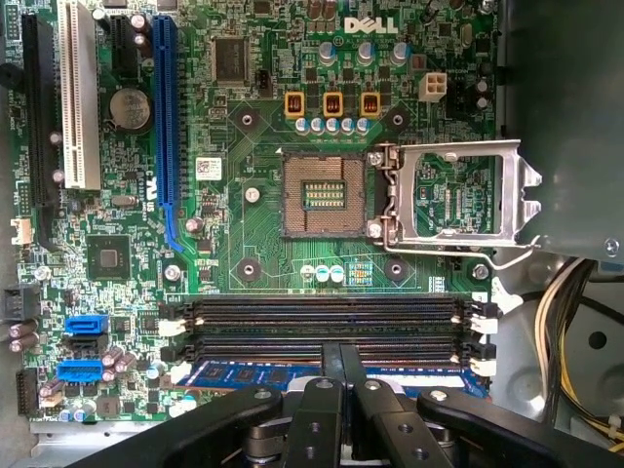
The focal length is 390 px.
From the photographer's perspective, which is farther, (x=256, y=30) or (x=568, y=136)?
(x=256, y=30)

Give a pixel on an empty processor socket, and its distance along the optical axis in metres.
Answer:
[325, 193], 0.194 metres

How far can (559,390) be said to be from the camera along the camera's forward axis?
19.9 centimetres

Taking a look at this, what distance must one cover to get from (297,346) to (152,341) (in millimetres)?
76

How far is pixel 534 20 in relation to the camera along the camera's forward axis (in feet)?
0.57

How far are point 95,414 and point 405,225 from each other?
0.19 meters

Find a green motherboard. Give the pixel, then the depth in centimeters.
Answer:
(244, 244), 19.7 centimeters

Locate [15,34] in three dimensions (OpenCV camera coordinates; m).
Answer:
(-0.148, -0.101, 0.190)

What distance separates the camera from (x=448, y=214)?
0.645ft

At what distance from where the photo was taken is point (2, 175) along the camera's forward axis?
19.2 cm

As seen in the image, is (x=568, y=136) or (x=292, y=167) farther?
(x=292, y=167)

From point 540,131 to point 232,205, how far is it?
14.8 centimetres

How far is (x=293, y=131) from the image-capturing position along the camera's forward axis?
193 millimetres

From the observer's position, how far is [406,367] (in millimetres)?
192

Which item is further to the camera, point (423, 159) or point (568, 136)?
point (423, 159)

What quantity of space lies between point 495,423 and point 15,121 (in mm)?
243

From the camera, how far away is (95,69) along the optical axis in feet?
0.61

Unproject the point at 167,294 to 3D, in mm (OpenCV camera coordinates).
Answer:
(-75, 29, 199)

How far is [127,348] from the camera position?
201mm
